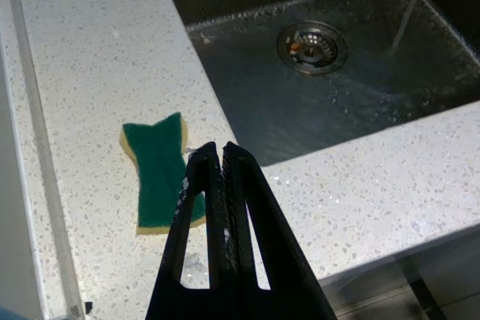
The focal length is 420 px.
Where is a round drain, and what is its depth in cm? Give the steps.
Pixel: (311, 45)
Edge pixels: (277, 48), (346, 48)
Span in the image = 346 - 277 = 69 px
Actual span ~ 11.7 cm
Depth = focal length * actual span / span in the image = 420 * 11.7 / 69 = 71.2 cm
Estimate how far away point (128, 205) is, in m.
0.329
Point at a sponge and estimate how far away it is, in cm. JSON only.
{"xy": [153, 144], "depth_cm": 35.1}
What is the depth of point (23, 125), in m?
0.352
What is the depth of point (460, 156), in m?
0.348
